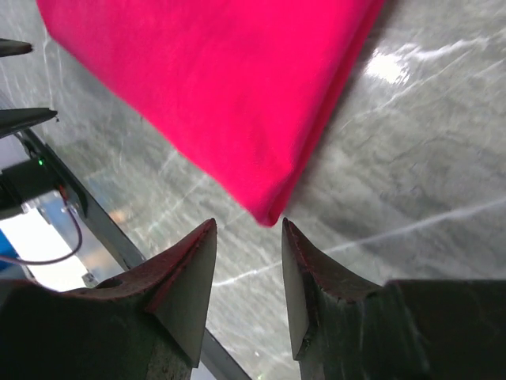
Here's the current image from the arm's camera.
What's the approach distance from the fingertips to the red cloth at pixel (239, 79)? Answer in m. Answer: Roughly 0.035 metres.
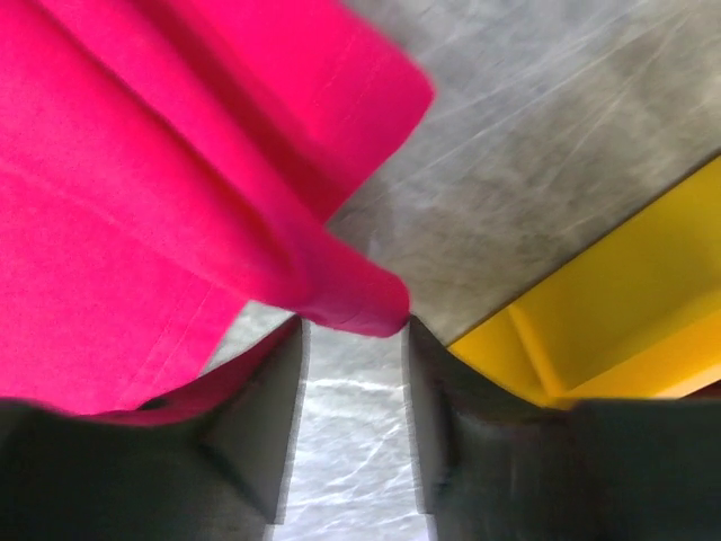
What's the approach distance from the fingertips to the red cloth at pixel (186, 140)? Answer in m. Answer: Roughly 0.011 metres.
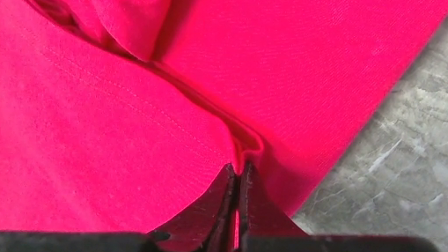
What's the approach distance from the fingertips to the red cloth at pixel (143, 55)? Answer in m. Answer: Roughly 0.036 metres.
